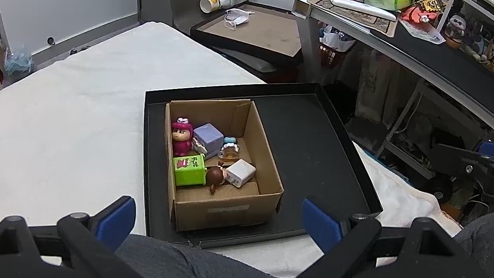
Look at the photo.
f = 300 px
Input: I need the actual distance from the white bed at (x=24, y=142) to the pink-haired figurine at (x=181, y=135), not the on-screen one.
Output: roughly 0.358 metres
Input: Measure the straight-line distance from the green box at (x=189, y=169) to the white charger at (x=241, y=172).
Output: roughly 0.089 metres
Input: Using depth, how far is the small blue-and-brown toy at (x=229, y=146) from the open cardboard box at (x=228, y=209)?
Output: roughly 0.157 metres
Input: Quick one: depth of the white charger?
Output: roughly 0.493 metres
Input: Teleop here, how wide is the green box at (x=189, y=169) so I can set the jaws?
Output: roughly 0.053 metres
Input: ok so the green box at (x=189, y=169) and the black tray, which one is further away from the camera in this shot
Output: the black tray
